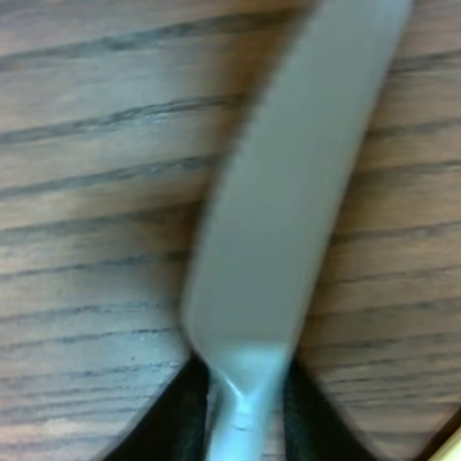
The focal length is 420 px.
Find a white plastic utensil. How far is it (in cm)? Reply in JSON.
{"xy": [279, 192], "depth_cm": 7.6}
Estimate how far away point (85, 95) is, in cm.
6.9
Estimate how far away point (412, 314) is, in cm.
8.8
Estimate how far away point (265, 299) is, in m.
0.086
